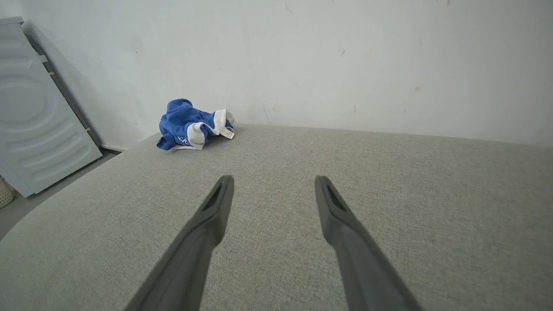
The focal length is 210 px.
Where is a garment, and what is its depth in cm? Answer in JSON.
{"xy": [189, 124], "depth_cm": 40.4}
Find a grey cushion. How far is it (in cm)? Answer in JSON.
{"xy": [448, 197], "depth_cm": 22.2}
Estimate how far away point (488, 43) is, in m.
0.34
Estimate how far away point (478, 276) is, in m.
0.15
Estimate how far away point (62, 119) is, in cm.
138.4
